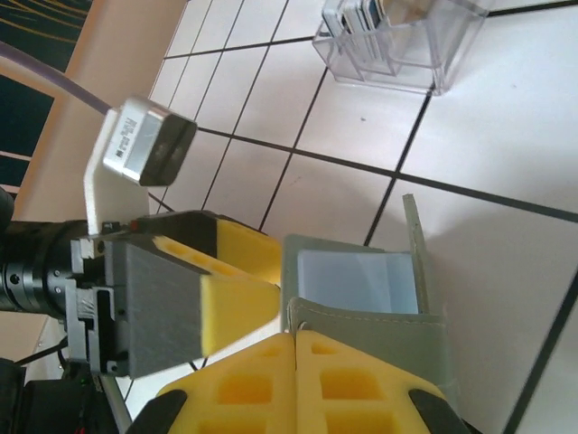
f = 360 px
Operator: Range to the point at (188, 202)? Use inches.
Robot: 15.3 inches
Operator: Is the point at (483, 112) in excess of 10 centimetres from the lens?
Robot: yes
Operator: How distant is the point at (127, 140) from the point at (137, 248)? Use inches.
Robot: 2.5 inches
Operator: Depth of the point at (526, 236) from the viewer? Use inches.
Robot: 6.2 inches
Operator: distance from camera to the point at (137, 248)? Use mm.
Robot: 147 millimetres
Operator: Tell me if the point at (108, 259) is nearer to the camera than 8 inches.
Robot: yes
